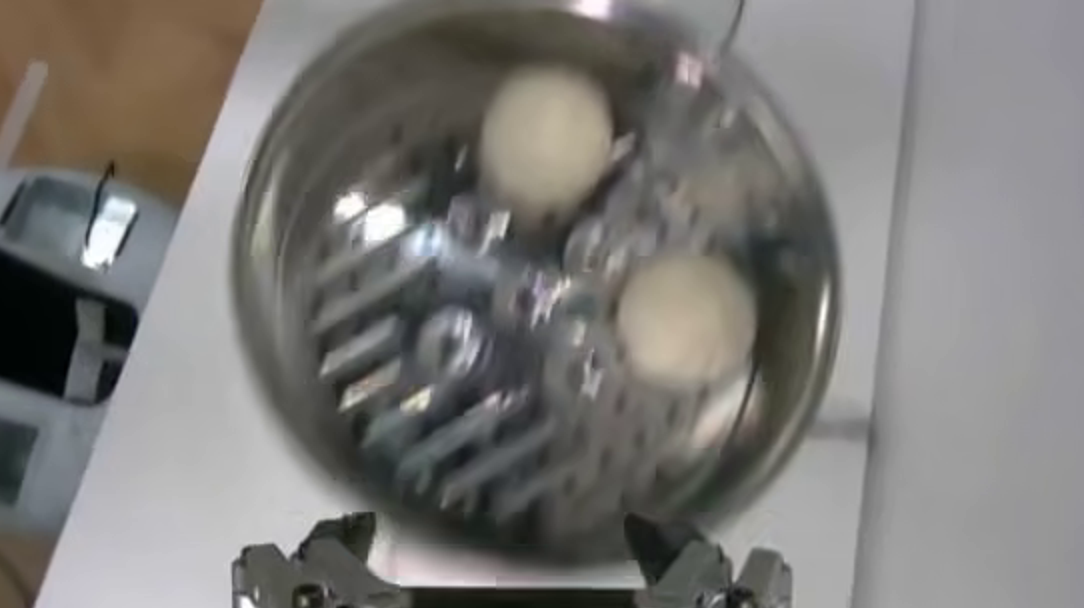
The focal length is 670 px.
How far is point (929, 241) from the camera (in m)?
0.552
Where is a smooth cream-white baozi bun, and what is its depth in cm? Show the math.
Position in the image: (547, 127)
Endpoints: (547, 67), (547, 215)
Apparent span = 215 - 67 = 148 px
Real span ≈ 8.1 cm
Distance = focal length * real span / apparent span = 670 * 8.1 / 148 = 36.7 cm
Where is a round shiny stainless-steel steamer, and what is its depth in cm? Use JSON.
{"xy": [439, 359], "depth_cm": 37.4}
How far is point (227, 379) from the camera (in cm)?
51.1
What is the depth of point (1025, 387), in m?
0.430
